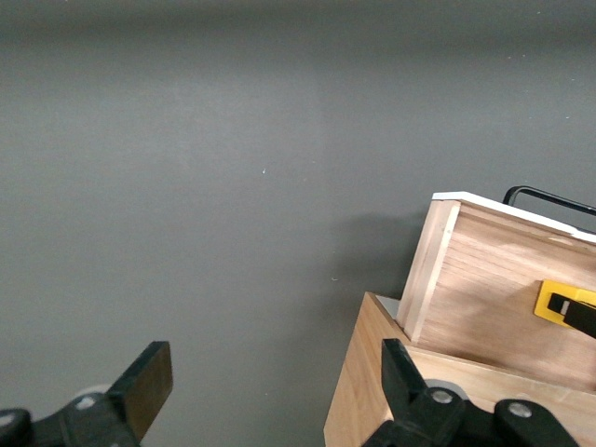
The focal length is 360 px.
The distance from the surface at (403, 198) to the surface at (541, 91) is 27.1 cm.
From where the picture was taken, the surface at (428, 201) is about 57.8 cm away.
From the viewpoint of this photo, the surface at (223, 80) is 54.1 cm away.
In this image, the depth of the surface at (168, 212) is roughly 56.5 cm.
The picture puts the surface at (477, 115) at a depth of 56.2 cm.
The surface at (32, 335) has a depth from the camera of 58.4 cm.
